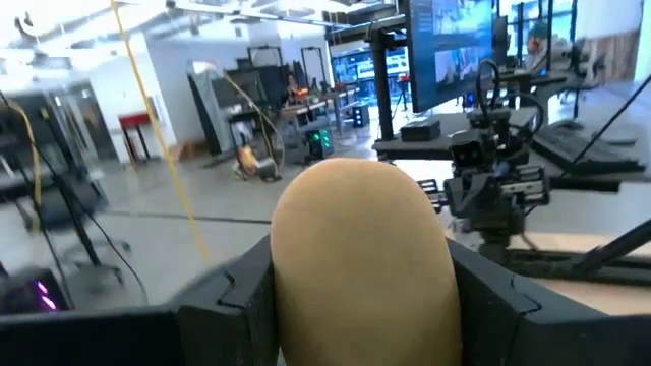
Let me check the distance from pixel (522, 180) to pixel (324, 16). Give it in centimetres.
Looks like 561.7 cm.
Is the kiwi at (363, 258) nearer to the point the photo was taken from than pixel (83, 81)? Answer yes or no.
yes
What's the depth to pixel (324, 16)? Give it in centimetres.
Depth: 533.0 cm.
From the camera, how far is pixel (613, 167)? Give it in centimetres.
Around 85.1 cm.
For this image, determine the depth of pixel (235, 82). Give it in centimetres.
That's 475.5 cm.
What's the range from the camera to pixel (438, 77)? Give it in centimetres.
It's about 111.9 cm away.
